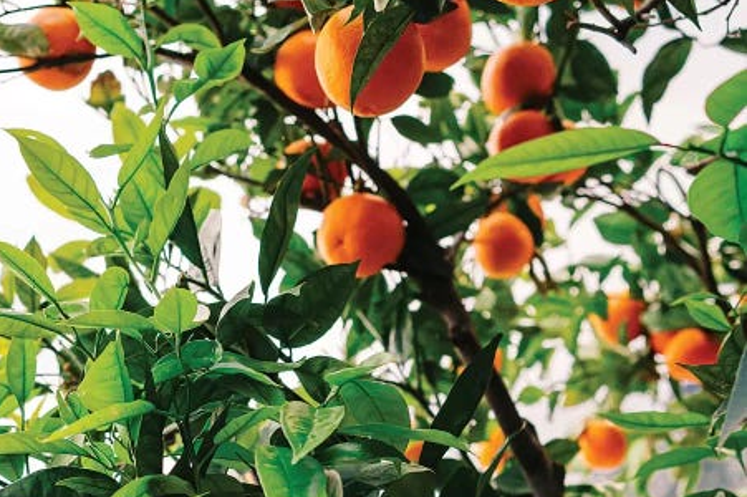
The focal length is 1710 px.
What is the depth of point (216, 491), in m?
0.963
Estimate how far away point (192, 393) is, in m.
0.980
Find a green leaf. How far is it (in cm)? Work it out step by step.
Pixel: (563, 153)
Opposite edges: (461, 179), (655, 138)
Size in the image = √((655 - 461)² + (179 - 138)²) = 198 px
Real size ≈ 9.1 cm
Depth = focal length · real size / size in the image = 1710 · 9.1 / 198 = 78.6 cm
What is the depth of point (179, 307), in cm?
92.2
